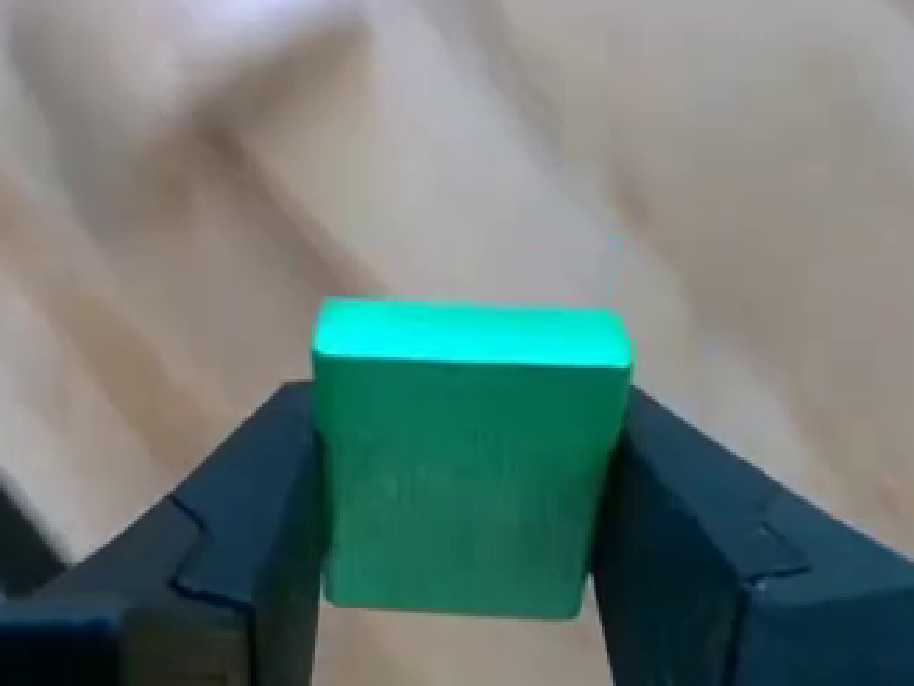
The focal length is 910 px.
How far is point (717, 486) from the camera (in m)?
0.08
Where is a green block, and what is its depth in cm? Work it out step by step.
Position in the image: (472, 391)
Opposite edges: (325, 452), (606, 466)
Span in pixels = √((606 − 325)² + (466 − 452)²) = 281 px
Actual span ≈ 2.7 cm
Distance from the camera = focal length × actual span ÷ span in pixels = 910 × 2.7 ÷ 281 = 8.7 cm
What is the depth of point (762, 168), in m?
0.14
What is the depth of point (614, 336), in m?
0.09
